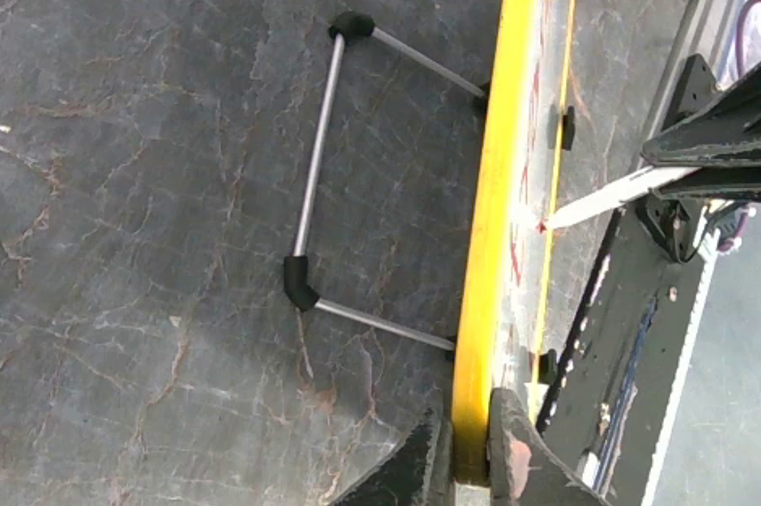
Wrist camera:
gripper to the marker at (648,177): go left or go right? right
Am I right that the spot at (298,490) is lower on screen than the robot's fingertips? yes
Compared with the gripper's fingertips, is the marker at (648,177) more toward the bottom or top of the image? top
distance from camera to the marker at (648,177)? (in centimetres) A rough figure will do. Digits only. 29
